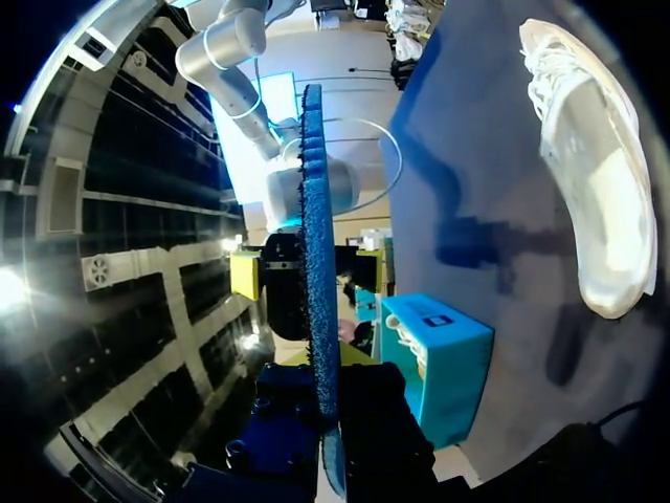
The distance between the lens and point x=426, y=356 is 1.0 ft.
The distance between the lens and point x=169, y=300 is 11.5 ft.
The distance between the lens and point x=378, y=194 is 7.1 ft.
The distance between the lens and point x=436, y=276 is 1.8 ft.
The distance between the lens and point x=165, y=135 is 10.8 ft.
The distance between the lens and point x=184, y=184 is 13.2 ft.
